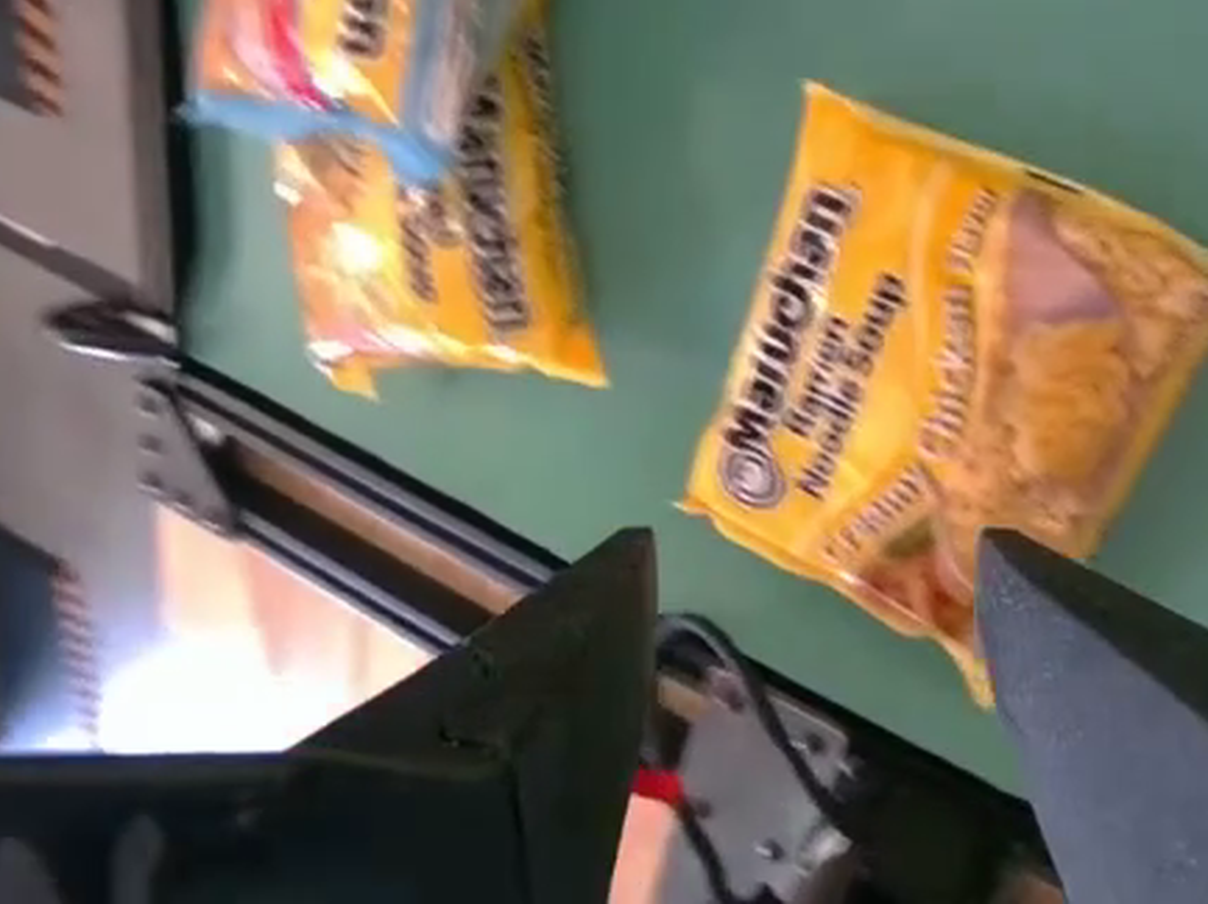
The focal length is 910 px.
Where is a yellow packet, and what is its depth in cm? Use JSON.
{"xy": [963, 389], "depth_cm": 23.2}
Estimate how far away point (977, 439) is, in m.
0.234
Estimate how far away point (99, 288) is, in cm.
43.0
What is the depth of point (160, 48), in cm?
35.9
